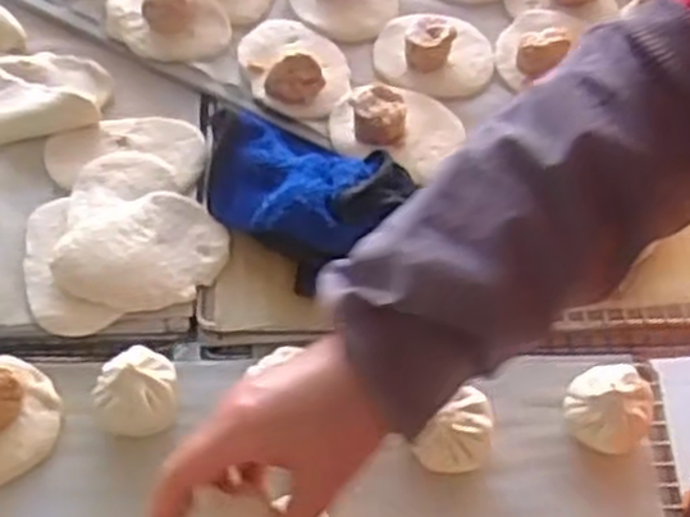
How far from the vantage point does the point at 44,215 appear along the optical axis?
2.260 feet

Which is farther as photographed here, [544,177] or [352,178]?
[352,178]

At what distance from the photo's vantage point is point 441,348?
0.419m

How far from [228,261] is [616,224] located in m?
0.326

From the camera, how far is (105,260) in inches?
25.45

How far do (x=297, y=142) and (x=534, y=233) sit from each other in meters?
0.330

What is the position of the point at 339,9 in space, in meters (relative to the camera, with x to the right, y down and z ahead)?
(-0.004, -0.211, 0.807)

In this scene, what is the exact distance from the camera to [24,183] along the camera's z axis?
71.2 centimetres

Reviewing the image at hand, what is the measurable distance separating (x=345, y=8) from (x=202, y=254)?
0.890 feet

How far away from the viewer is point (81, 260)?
647 millimetres

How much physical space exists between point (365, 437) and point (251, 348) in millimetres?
223

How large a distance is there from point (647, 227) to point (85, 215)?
40.6 cm

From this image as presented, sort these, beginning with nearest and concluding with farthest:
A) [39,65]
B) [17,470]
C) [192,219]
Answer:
[17,470]
[192,219]
[39,65]

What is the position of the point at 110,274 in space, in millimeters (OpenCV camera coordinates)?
(-157, 11, 645)

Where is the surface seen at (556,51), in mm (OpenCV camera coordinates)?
(166, -163, 743)

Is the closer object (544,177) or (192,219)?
(544,177)

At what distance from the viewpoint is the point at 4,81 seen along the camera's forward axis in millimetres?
750

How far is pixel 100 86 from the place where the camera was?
0.755m

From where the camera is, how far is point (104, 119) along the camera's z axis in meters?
0.741

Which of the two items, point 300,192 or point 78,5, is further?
point 78,5

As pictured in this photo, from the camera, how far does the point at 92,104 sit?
0.736 metres

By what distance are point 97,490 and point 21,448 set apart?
0.054 m

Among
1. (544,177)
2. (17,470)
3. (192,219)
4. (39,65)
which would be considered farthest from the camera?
(39,65)
